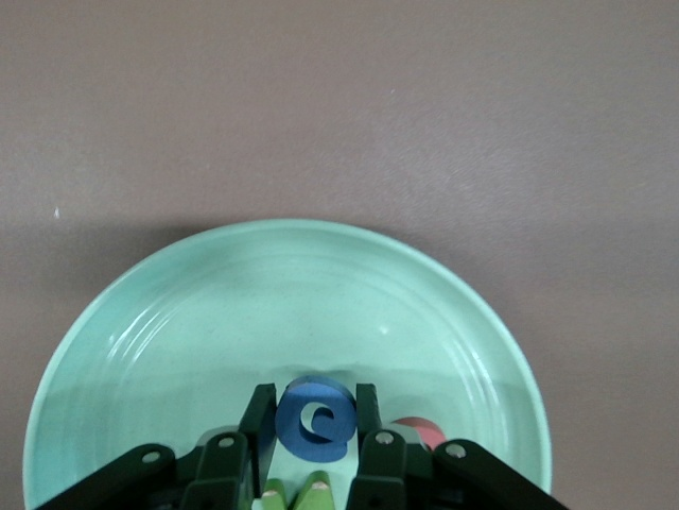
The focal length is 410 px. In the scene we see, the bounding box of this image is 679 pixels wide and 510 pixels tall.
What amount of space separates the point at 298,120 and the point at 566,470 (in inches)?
7.52

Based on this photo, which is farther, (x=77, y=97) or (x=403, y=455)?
(x=77, y=97)

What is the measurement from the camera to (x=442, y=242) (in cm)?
17.1

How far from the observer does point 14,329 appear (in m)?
0.17

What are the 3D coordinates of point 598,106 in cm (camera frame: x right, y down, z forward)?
(10.5, -6.1, 16.7)

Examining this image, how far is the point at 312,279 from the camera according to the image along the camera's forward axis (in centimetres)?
16.6

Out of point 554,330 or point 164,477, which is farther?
point 554,330

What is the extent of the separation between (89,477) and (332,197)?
0.12 meters

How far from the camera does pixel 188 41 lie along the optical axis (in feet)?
0.54

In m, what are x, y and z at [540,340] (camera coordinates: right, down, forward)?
(0.085, 0.036, 0.175)

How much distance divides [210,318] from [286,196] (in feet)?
0.19

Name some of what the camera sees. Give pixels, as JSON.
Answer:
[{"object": "red letter", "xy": [421, 431]}, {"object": "green letter", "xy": [318, 495]}]

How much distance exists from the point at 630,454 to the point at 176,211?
223 millimetres

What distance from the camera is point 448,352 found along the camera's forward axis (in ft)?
0.55

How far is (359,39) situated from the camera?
0.16 m

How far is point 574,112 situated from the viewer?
0.547 ft

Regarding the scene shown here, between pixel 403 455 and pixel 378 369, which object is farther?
pixel 378 369

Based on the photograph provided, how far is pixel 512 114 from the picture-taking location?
0.17 m
